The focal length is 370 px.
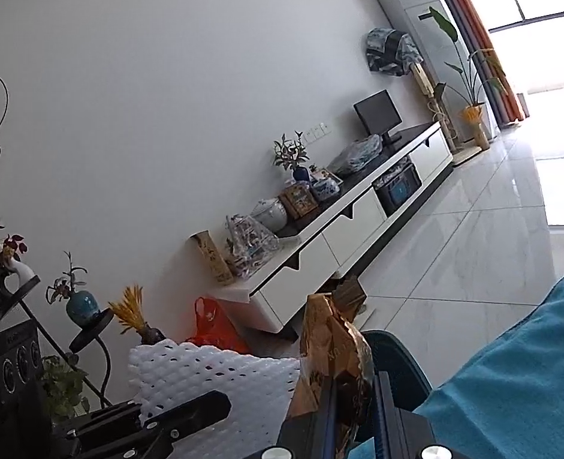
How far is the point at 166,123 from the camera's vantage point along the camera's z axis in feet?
5.987

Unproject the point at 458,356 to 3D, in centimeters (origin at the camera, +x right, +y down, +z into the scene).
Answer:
(58.7, 41.7, 107.5)

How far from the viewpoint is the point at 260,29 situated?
2.197 metres

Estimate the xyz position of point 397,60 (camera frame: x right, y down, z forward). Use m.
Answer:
(0.866, -1.435, 2.720)

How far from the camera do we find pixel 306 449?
0.251ft

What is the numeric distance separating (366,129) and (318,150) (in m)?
0.465

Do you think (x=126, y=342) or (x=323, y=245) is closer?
(x=126, y=342)

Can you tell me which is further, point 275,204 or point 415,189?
point 415,189

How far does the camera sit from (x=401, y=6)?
8.943 ft

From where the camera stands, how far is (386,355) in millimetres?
351

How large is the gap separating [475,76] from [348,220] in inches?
82.52

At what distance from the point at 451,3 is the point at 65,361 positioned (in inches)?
151.67

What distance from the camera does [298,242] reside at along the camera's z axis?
1.774 meters

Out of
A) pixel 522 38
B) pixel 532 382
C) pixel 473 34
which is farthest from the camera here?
pixel 522 38

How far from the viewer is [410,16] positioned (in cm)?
272.6

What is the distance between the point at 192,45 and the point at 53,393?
74.17 inches

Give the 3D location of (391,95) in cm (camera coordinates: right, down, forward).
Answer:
(85.6, -114.6, 284.6)

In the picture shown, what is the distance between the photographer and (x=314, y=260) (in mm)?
1798

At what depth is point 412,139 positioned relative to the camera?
2441 mm

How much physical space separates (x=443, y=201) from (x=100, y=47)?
2.305 metres

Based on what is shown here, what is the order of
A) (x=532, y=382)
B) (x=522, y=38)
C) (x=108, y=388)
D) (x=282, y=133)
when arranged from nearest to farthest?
1. (x=532, y=382)
2. (x=108, y=388)
3. (x=282, y=133)
4. (x=522, y=38)

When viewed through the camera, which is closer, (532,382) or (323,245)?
(532,382)

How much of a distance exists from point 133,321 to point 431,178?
2088 millimetres
